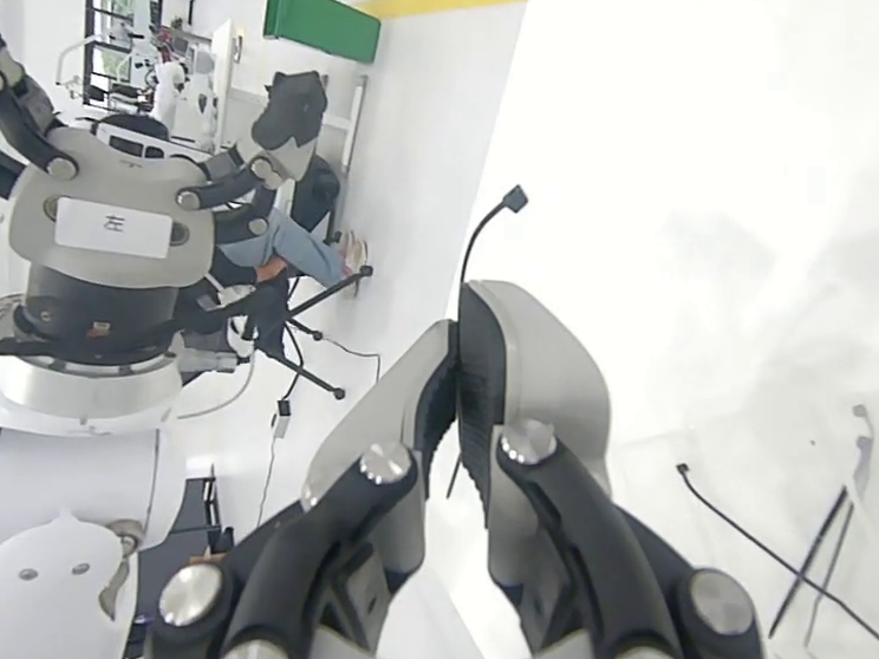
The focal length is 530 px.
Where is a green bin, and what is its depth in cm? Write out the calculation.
Position in the image: (301, 15)
Opposite edges: (267, 4), (379, 34)
Span in pixels = √((379 - 267)² + (34 - 4)²) = 116 px
Real span ≈ 47.7 cm
Distance from the camera = focal length × real span / span in pixels = 530 × 47.7 / 116 = 217.9 cm
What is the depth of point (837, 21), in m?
0.216
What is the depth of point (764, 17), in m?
0.242
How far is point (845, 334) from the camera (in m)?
0.203
